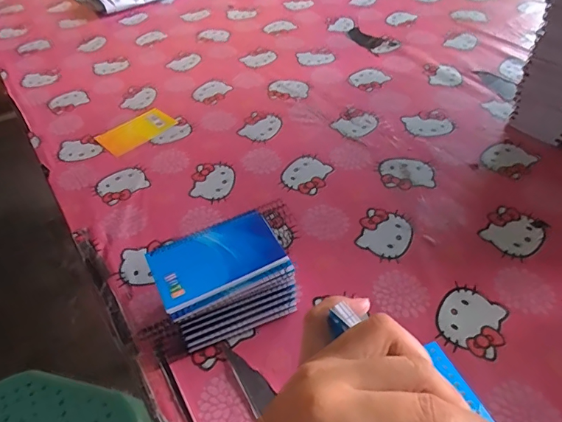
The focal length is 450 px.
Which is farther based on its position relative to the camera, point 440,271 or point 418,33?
point 418,33

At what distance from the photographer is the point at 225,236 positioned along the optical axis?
0.49 m

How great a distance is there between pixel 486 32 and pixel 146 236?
0.87m

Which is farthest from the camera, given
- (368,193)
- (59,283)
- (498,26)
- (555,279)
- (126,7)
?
(59,283)

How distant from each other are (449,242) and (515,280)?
0.294 feet

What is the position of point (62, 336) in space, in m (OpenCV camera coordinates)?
(-0.825, 0.475, 1.696)

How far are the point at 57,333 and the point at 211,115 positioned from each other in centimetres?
129.8

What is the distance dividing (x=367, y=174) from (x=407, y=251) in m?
0.16

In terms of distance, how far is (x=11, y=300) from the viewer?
70.39 inches

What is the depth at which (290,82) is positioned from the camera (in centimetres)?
89.2

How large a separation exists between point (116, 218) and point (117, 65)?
1.627 ft

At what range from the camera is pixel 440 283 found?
0.55 m

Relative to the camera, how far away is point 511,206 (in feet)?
2.06

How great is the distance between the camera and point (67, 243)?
173.2 cm

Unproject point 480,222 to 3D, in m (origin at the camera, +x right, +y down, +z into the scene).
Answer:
(0.272, 0.016, 0.612)

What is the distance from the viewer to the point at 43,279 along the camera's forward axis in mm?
1768

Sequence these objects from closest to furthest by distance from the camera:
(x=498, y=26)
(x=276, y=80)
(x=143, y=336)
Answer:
(x=143, y=336), (x=276, y=80), (x=498, y=26)

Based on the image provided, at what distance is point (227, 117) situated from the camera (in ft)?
2.73

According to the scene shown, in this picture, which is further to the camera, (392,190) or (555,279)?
(392,190)

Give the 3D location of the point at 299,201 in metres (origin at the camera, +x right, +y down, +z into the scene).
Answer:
(0.027, -0.015, 0.664)

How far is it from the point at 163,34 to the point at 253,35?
22.1 cm

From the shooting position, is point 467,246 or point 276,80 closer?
point 467,246

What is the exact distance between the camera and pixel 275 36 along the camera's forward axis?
107.3cm
